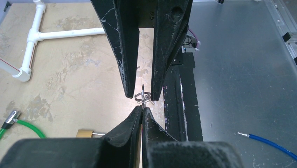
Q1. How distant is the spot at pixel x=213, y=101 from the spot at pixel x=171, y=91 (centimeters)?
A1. 14.3 cm

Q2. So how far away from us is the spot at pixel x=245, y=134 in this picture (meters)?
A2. 0.454 m

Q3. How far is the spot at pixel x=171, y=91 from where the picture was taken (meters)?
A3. 0.522 m

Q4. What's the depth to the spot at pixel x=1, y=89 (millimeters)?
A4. 528 mm

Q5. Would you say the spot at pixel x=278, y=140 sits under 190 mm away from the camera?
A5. No

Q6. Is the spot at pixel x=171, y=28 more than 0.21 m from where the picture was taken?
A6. No

